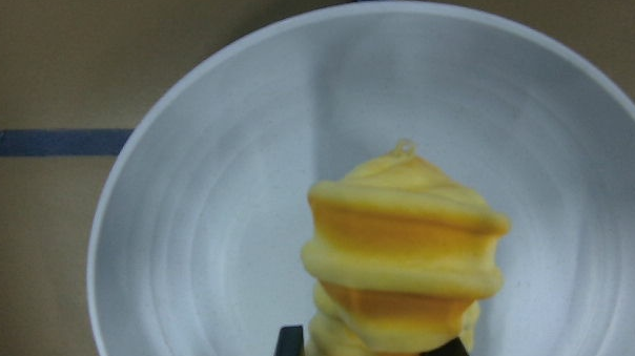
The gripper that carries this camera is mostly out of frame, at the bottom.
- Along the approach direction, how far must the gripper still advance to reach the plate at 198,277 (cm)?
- 2.8 cm.
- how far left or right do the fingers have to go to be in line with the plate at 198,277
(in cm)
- Left: 6.2 cm.
